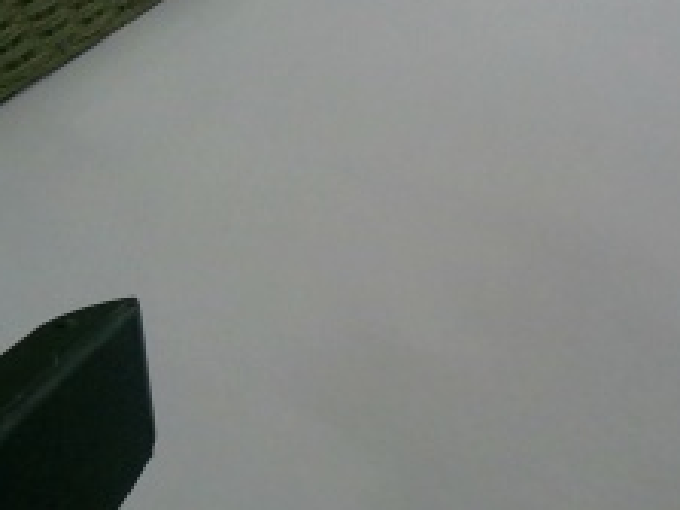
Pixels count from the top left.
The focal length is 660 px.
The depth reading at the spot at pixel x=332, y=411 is 0.234 metres.
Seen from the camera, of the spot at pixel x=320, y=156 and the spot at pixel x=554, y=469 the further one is the spot at pixel x=320, y=156.
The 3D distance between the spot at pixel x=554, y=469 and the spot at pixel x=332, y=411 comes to 0.078 metres.
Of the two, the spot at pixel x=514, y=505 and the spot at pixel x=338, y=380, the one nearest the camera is the spot at pixel x=514, y=505.
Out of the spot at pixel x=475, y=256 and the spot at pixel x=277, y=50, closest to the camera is the spot at pixel x=475, y=256.
